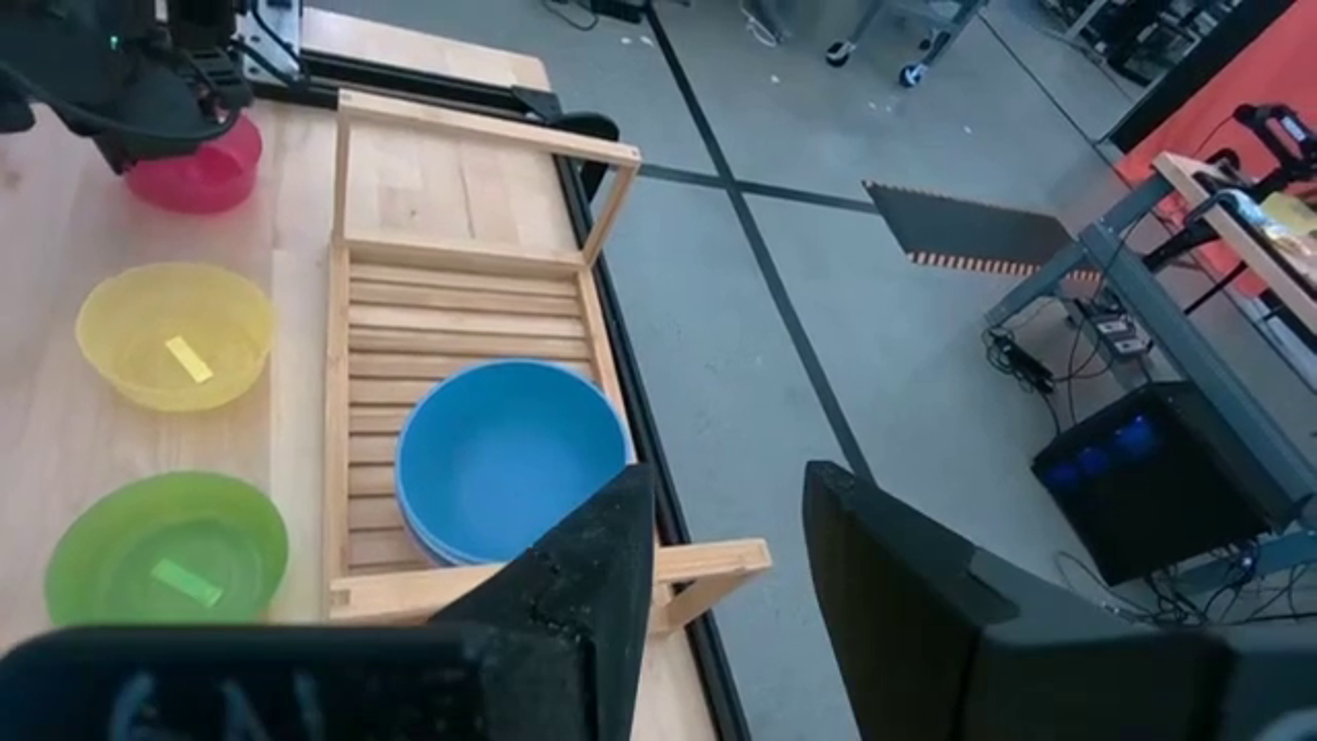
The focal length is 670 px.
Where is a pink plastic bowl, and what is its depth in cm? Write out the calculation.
Location: (198, 184)
Edges: (148, 202), (260, 151)
Apparent size = √((260 − 148)² + (202 − 151)²) = 123 px
Actual size ≈ 10.3 cm
Depth = focal length × actual size ÷ apparent size = 670 × 10.3 ÷ 123 = 56.1 cm
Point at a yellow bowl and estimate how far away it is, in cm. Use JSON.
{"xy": [175, 320], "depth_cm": 52.3}
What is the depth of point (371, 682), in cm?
3.5
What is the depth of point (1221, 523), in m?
1.82
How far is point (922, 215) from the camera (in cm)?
304.4
